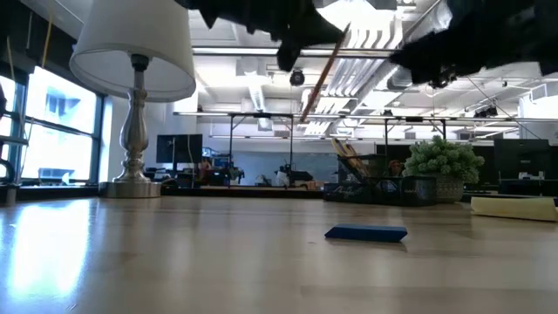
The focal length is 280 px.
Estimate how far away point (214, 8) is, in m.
0.431
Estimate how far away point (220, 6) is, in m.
0.425
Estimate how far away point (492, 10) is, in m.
0.304
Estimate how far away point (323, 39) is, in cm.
41.5
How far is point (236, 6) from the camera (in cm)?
41.6
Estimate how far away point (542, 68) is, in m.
0.360
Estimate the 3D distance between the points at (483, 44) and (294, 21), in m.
0.222
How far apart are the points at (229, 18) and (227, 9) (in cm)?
1.6
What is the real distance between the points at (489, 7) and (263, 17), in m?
0.273
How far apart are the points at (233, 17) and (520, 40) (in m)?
0.354
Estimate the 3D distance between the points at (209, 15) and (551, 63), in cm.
46.0
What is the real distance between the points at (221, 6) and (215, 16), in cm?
2.7
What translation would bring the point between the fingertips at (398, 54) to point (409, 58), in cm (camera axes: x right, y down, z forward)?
2.1, -0.1, 1.8
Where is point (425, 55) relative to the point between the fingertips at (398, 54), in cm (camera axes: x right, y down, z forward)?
2.2, 0.7, -1.8
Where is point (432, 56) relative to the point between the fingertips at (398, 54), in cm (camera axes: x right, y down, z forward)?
2.9, 0.9, -1.9
